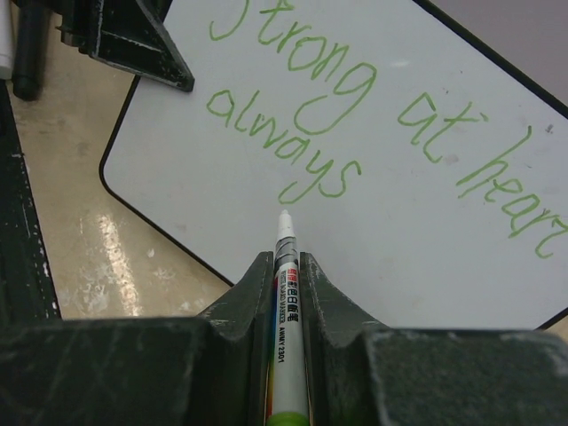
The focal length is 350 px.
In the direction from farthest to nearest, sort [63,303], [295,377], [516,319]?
[63,303] → [516,319] → [295,377]

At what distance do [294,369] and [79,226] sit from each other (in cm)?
42.0

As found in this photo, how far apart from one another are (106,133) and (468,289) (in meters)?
0.483

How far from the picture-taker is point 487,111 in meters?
0.257

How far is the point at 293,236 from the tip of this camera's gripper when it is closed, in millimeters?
17

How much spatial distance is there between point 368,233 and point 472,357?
283 millimetres

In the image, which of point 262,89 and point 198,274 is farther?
point 198,274

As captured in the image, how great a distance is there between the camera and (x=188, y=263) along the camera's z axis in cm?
41.5

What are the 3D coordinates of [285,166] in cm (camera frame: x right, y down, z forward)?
(-0.5, -4.6, 31.0)

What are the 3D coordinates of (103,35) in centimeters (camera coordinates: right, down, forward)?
(-15.3, -15.0, 28.2)

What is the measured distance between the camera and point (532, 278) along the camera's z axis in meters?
0.293

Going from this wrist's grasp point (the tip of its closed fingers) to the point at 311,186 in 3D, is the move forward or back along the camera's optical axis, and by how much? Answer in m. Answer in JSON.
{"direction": "forward", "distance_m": 0.161}

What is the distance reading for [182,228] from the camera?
1.154 ft

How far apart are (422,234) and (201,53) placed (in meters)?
0.242

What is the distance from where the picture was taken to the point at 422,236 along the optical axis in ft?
0.987

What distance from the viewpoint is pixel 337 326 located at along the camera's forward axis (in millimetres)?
75

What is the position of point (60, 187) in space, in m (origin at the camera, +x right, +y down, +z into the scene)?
(-0.293, -0.039, 0.439)

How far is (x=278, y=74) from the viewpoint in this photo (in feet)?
0.930

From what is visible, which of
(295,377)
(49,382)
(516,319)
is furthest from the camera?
(516,319)

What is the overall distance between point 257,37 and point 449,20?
142mm

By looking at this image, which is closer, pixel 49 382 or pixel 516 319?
pixel 49 382

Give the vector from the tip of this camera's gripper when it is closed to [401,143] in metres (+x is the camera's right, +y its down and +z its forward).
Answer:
(0.090, -0.078, 0.130)

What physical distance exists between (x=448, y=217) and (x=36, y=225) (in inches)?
17.80

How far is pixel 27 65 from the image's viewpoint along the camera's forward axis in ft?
1.597

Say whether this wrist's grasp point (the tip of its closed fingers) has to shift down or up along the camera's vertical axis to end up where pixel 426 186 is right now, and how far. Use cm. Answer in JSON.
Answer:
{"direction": "up", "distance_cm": 4.4}

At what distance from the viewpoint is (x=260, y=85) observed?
0.290 m

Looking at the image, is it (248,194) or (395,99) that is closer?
(395,99)
